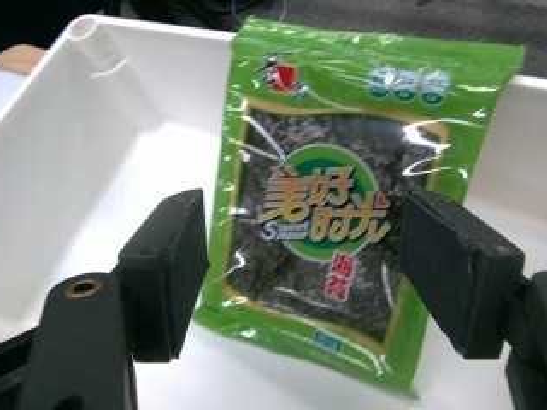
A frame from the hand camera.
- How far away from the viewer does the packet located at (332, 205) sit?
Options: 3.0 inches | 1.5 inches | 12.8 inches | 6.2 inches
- 6.2 inches
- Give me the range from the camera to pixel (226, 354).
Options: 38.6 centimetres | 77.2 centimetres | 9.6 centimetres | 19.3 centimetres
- 19.3 centimetres
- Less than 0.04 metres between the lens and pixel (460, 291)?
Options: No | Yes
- No
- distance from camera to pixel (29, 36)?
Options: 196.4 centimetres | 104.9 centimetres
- 104.9 centimetres
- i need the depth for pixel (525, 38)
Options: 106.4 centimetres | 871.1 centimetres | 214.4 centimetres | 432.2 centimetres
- 106.4 centimetres
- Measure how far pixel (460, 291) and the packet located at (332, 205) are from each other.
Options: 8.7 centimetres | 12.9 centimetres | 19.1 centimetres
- 8.7 centimetres
